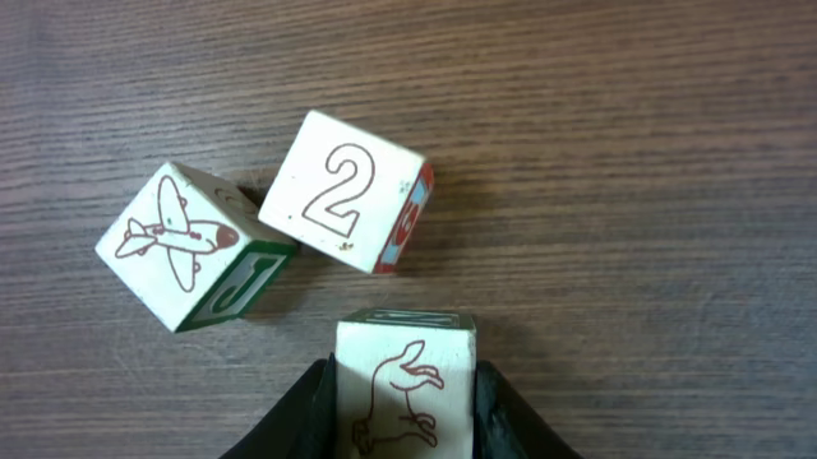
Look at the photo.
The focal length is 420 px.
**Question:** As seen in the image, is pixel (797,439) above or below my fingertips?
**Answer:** Pixel (797,439) appears below the fingertips in the image.

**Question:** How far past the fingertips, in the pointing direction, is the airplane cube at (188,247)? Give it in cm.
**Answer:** The airplane cube at (188,247) is 1.3 centimetres ahead.

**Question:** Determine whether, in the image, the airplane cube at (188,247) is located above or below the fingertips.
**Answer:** The airplane cube at (188,247) appears above the fingertips in the image.

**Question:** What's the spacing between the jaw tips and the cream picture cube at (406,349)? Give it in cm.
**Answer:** Around 1.3 centimetres, I'd say.

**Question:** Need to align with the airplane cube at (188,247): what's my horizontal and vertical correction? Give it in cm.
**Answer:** 5.0 centimetres to the left and 2.7 centimetres up, then it's aligned.

